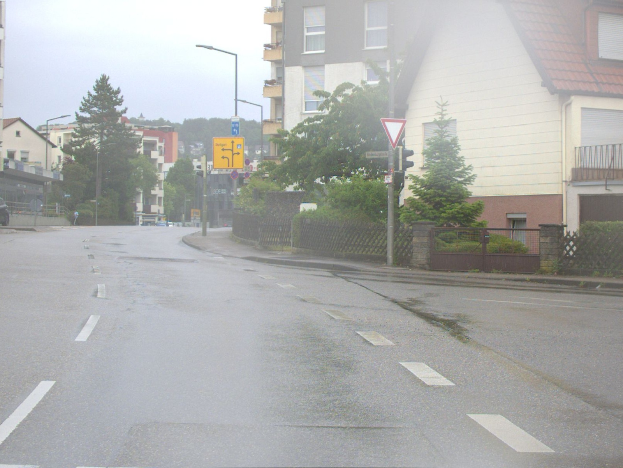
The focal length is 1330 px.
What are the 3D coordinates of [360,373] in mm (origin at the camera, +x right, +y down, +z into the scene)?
(447, 1250, 12111)

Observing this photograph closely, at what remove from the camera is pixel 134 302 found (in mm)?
19046

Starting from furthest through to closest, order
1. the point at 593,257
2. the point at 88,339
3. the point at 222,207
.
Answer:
the point at 222,207, the point at 593,257, the point at 88,339

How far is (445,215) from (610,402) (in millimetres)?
21409

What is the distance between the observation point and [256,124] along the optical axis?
62580 millimetres

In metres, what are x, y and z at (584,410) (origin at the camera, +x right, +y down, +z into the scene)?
(2.11, 1.35, 10.31)

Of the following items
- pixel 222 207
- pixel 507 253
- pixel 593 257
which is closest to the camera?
pixel 593 257

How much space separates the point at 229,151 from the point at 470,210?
1253 inches

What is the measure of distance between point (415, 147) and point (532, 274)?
416 inches

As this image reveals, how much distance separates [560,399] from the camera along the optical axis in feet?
35.8

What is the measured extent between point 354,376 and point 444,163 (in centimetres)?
2083

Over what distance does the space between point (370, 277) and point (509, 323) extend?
10.5 meters

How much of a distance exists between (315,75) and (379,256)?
33.2m

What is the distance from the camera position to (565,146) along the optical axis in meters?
33.2

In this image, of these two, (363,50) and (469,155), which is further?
(363,50)

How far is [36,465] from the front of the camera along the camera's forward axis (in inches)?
309

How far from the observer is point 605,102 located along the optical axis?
33.1 meters

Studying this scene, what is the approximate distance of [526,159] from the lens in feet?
113

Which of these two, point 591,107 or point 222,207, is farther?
point 222,207

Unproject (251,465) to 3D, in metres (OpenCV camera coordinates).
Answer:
(-0.36, 1.35, 7.88)

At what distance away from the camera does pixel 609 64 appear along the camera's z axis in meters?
34.0

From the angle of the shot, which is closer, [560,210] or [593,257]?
[593,257]

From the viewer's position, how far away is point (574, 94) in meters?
33.0
